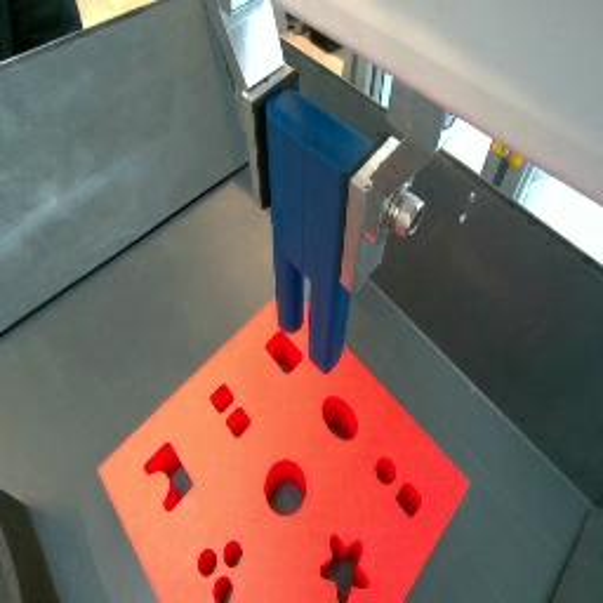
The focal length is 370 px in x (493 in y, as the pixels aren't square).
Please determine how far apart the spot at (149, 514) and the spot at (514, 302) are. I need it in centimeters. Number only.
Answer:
35.9
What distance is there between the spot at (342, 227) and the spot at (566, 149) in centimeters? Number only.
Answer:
7.2
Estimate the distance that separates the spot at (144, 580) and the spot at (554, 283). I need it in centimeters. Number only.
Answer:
41.1
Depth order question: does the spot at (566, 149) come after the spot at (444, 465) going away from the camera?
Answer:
no
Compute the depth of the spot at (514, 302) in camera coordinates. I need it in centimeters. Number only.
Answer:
34.9
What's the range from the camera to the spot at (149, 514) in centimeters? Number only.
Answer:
30.2
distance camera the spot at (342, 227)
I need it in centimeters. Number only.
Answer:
12.7
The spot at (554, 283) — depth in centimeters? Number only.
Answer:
31.8
